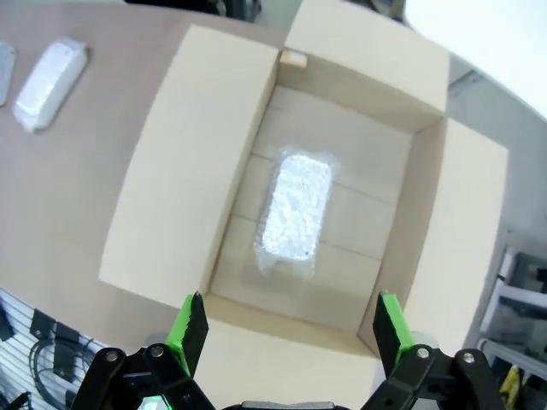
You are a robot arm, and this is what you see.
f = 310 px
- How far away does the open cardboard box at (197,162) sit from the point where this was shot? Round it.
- The range from the camera to the open cardboard box at (197,162) is 34 centimeters.
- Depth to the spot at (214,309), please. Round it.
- The camera is separated from the spot at (214,309) by 39 centimeters.
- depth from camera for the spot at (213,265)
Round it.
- The spot at (213,265) has a depth from the camera of 41 centimeters.
